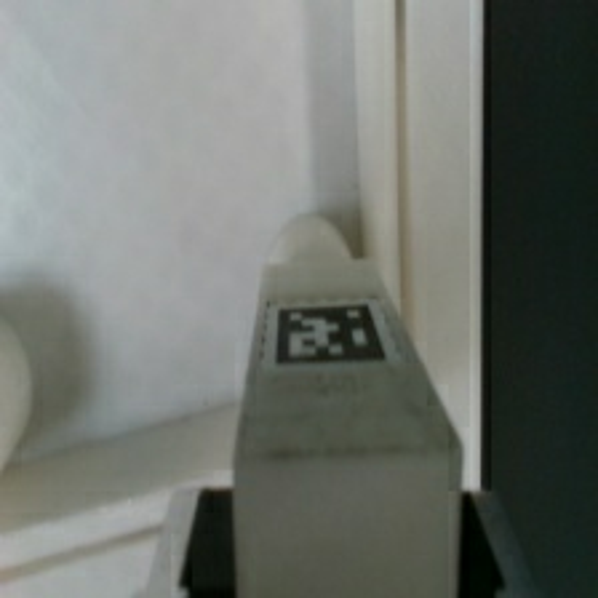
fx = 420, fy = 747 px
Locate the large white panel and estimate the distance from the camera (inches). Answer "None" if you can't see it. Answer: (161,188), 5.3 inches
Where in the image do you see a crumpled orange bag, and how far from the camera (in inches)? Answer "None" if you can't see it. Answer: None
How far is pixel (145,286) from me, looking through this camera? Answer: About 5.5 inches
